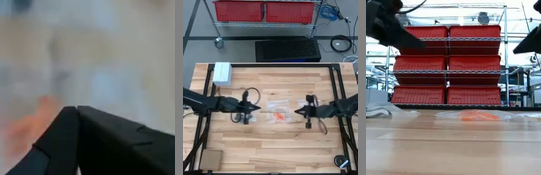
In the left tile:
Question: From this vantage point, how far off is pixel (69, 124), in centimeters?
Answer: ~8.7 centimeters

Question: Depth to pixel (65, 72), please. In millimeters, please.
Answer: ~298 millimeters

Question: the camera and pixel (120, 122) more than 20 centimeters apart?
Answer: no

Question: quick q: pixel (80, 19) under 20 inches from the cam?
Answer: yes

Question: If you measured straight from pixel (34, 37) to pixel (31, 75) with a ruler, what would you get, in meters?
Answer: ~0.050 meters

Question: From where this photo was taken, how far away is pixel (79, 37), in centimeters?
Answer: ~33.2 centimeters

